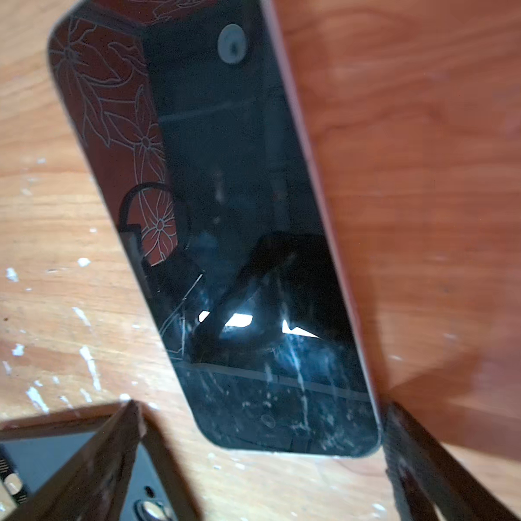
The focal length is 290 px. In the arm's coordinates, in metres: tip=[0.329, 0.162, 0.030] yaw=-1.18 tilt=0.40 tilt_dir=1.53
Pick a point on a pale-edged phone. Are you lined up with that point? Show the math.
Pale-edged phone: pixel (236, 180)
Spot straight below the gripper: (266, 396)
Error right in the picture ≈ -0.009 m
Error up in the picture ≈ 0.070 m
Picture right, in the arm's axes = (cos(yaw), sin(yaw)) = (cos(-1.18), sin(-1.18)) = (0.381, -0.925)
Picture up, in the arm's axes = (-sin(yaw), cos(yaw)) = (0.925, 0.381)
Move = error right × picture right + error up × picture up = -0.009 × (0.381, -0.925) + 0.070 × (0.925, 0.381) = (0.061, 0.035) m
Goal = tip + move = (0.329, 0.162) + (0.061, 0.035) = (0.390, 0.197) m
Length of the move = √(0.061² + 0.035²) = 0.070 m
Lined up (within 0.02 m)? 0.070 ≥ 0.02, so no
